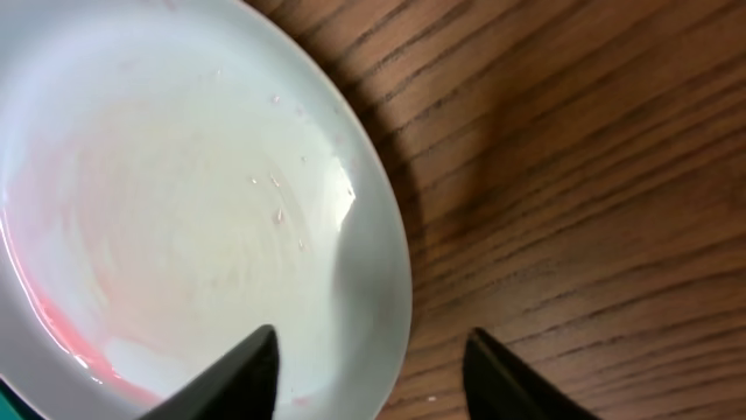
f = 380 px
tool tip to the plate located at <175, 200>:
88 millimeters.
